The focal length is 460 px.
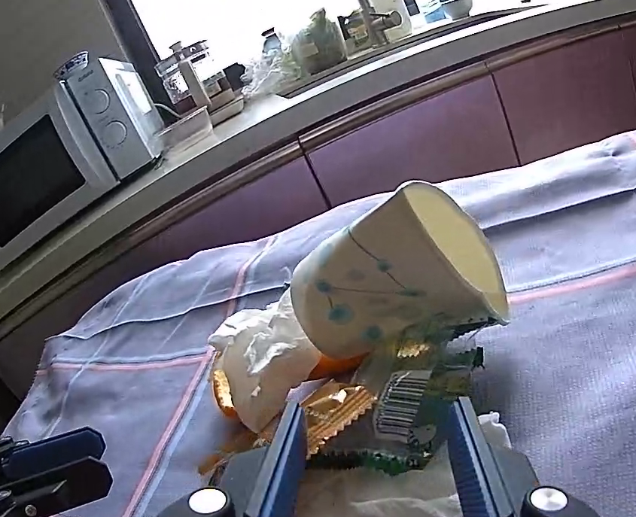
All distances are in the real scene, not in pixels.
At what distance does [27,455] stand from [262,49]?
118.8 centimetres

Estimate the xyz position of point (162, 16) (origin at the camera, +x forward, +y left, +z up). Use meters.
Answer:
(1.178, 0.475, 0.717)

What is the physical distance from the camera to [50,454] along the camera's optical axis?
7.73 inches

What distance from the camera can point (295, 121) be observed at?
26.65 inches

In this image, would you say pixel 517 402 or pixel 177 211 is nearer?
pixel 517 402

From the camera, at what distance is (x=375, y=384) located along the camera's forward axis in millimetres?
163

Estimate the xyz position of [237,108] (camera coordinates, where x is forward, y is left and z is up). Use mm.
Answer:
(1053, 197, 357)

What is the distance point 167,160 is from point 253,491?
829 millimetres

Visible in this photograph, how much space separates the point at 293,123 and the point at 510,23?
40.7cm

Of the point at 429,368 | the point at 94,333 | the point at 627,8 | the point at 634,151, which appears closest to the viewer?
the point at 429,368

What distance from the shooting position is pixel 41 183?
0.816m

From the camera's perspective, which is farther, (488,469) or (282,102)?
(282,102)

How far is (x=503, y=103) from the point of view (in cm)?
71.4

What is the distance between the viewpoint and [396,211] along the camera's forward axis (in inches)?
6.23

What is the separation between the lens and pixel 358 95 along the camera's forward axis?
67.6 cm

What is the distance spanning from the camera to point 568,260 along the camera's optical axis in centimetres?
23.1

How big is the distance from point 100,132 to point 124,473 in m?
0.745

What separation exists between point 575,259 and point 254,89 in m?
1.046

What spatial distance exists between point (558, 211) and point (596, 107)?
0.662 meters

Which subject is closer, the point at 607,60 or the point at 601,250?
the point at 601,250

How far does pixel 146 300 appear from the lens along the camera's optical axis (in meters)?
0.440

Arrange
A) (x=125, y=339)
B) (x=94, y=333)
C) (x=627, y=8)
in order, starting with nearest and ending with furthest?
1. (x=125, y=339)
2. (x=94, y=333)
3. (x=627, y=8)

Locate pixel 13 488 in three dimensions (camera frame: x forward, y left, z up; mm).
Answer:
(143, 130, -89)
